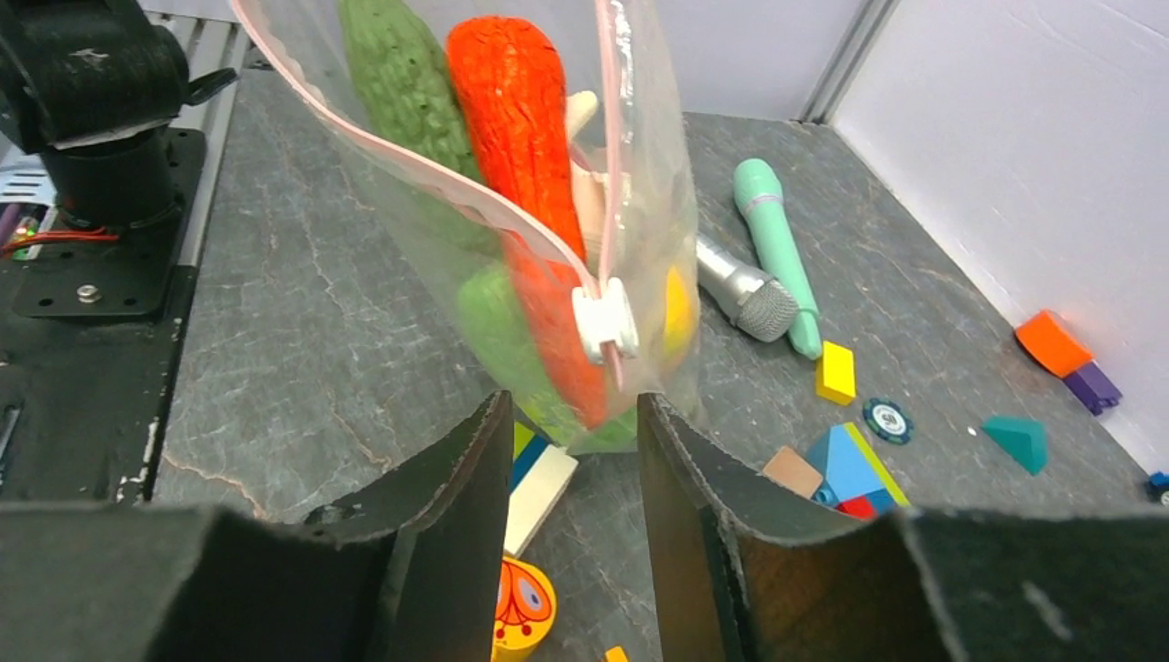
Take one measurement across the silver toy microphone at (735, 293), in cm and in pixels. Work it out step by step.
Physical size ~ 4.1 cm
Opposite edges: (724, 312), (753, 266)
Size in the image = sqrt((753 - 724)**2 + (312 - 266)**2) = 54 px
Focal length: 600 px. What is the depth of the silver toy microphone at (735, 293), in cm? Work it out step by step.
Depth = focal length * physical size / size in the image = 600 * 4.1 / 54 = 45.6 cm
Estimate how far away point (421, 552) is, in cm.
6.1
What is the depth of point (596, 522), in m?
0.340
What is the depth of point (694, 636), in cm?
7.6
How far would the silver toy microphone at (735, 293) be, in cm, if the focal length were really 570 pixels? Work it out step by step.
Depth = focal length * physical size / size in the image = 570 * 4.1 / 54 = 43.3 cm
